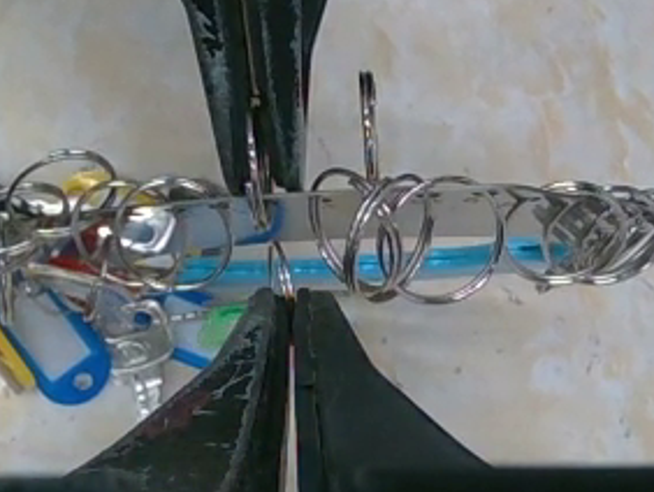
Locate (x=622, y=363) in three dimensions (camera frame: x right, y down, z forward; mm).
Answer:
(107, 42, 333)

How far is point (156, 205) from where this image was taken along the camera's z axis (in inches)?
6.45

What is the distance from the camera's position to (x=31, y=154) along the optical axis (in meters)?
0.282

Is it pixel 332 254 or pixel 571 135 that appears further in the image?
pixel 571 135

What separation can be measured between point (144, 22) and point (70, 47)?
2.6cm

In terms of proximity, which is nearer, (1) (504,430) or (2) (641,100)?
(1) (504,430)

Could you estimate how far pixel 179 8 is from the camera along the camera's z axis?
30.4 cm

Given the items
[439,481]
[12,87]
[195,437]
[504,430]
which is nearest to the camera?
[439,481]

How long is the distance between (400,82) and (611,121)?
3.44 inches

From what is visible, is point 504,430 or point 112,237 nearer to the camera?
point 112,237

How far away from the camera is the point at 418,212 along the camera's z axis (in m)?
0.151

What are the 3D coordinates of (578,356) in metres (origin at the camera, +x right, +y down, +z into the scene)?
(0.090, 0.039, 0.328)

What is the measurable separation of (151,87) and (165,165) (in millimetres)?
27

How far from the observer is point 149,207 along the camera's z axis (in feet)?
0.543

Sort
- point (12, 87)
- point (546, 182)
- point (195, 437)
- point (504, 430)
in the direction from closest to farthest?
point (195, 437), point (12, 87), point (504, 430), point (546, 182)

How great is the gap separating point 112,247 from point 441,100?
0.594 feet

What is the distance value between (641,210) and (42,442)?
18.8 cm

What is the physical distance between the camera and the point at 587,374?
32.8cm

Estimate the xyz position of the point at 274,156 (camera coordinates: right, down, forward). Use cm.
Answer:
(-0.9, -1.5, 15.4)

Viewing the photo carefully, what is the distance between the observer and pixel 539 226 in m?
0.160

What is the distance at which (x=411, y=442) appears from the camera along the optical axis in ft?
0.285

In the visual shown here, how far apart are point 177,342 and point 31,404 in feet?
0.152

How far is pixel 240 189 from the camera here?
15.6 centimetres
